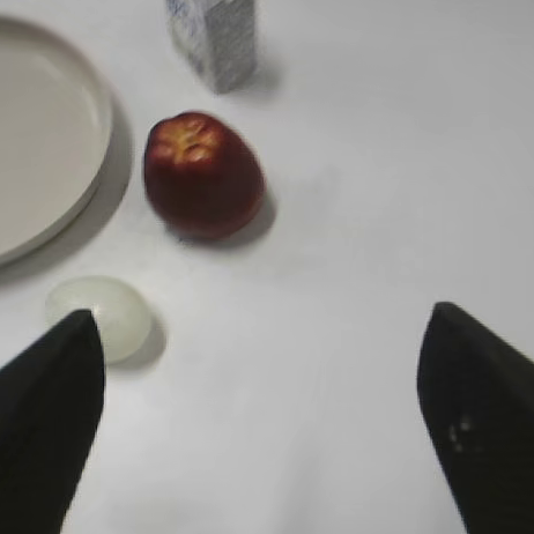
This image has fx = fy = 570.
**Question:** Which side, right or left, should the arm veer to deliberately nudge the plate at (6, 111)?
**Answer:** left

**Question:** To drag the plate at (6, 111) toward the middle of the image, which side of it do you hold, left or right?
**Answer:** right

